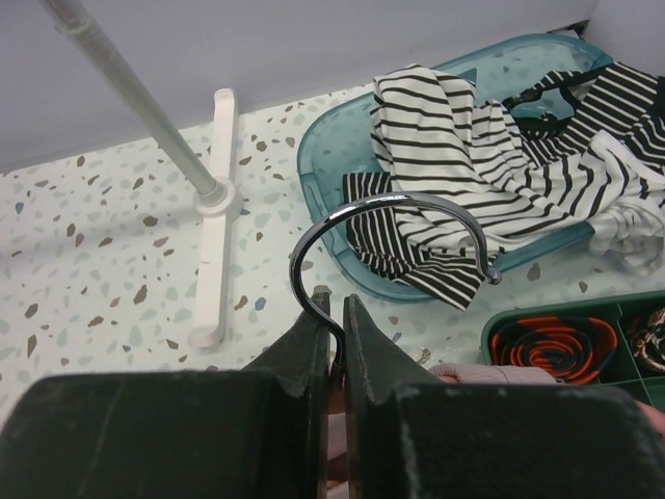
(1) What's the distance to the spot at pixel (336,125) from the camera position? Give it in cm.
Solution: 45.9
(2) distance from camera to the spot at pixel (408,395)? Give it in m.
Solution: 0.033
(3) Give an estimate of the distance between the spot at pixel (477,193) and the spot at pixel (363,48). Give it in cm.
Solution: 29.5
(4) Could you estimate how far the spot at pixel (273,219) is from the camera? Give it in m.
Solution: 0.506
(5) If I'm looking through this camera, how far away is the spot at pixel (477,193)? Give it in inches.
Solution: 16.9
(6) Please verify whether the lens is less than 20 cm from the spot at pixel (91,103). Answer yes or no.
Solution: no
